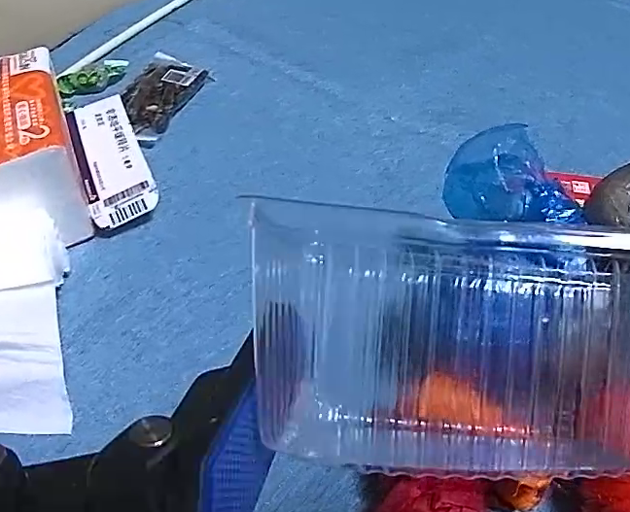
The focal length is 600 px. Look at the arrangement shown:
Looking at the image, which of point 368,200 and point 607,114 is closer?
point 368,200

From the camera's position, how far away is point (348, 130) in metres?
0.424

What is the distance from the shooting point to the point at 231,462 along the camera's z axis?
0.281ft

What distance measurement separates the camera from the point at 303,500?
0.821ft

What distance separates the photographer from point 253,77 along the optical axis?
47.6cm

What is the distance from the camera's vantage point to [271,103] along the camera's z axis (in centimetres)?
44.7

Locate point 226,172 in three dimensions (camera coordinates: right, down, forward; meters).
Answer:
(-0.060, -0.054, 0.396)

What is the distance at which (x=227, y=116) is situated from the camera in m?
0.439

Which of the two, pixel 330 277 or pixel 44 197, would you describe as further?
pixel 44 197

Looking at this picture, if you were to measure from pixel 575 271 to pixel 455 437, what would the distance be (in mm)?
32

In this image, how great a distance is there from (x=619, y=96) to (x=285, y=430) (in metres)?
0.477

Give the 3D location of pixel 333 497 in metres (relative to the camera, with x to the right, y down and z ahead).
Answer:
(0.003, 0.107, 0.250)

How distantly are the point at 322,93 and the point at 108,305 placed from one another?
23.8 cm

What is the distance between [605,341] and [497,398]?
0.019 metres

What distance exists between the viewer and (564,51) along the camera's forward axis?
1.665 ft

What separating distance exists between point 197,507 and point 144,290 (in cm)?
26.9

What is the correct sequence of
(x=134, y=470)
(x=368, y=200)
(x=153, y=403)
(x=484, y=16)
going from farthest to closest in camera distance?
(x=484, y=16), (x=368, y=200), (x=153, y=403), (x=134, y=470)

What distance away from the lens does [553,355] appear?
86mm

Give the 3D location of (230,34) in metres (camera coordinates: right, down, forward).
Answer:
(-0.084, -0.199, 0.524)

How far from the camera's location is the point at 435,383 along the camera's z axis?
91 millimetres

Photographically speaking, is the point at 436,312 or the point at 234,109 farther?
the point at 234,109

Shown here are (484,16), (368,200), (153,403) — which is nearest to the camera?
(153,403)

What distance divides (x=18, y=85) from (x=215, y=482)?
342 mm
